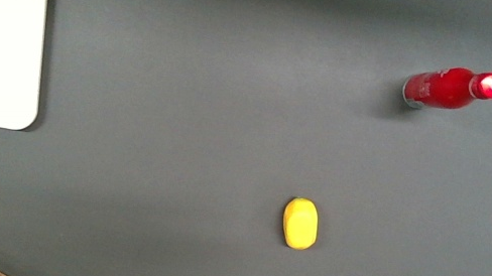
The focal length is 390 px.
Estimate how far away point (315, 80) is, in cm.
58.3
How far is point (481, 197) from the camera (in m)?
0.614
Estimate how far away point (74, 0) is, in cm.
56.4
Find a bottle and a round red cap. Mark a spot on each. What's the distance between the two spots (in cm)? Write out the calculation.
Bottle: pixel (448, 89), depth ≈ 46.4 cm
Round red cap: pixel (486, 85), depth ≈ 40.7 cm
Difference in the image plane ≈ 1.4 cm
Depth difference = 46.4 - 40.7 = 5.7 cm
Straight-line distance = sqrt(difference in the image plane^2 + depth difference^2) = sqrt(1.4^2 + 5.7^2) = 5.9 cm
